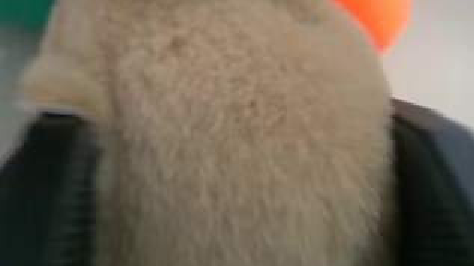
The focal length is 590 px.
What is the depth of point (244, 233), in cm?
7.3
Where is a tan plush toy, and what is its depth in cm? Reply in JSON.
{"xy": [229, 87], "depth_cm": 7.8}
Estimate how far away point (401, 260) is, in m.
0.08
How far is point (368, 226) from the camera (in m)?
0.08
